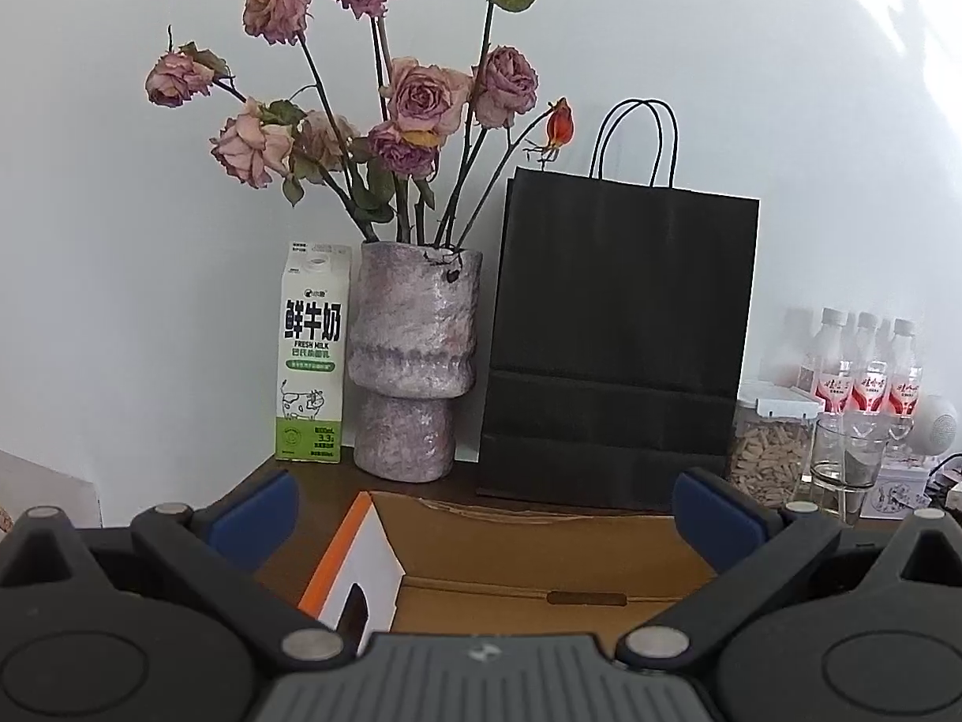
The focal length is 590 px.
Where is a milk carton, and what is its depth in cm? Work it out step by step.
Position in the image: (318, 271)
Edges: (306, 459), (318, 244)
Apparent size = √((318 - 306)² + (459 - 244)²) = 215 px
Actual size ≈ 23.4 cm
Distance from the camera = focal length · actual size / apparent size = 590 · 23.4 / 215 = 64.2 cm
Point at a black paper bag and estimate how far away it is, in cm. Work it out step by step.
Position in the image: (625, 285)
Edges: (495, 308), (744, 335)
Apparent size = √((744 - 495)² + (335 - 308)²) = 250 px
Actual size ≈ 25.2 cm
Distance from the camera = focal length · actual size / apparent size = 590 · 25.2 / 250 = 59.5 cm
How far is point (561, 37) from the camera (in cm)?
64.4
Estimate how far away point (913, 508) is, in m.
0.534
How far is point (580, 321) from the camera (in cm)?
57.6
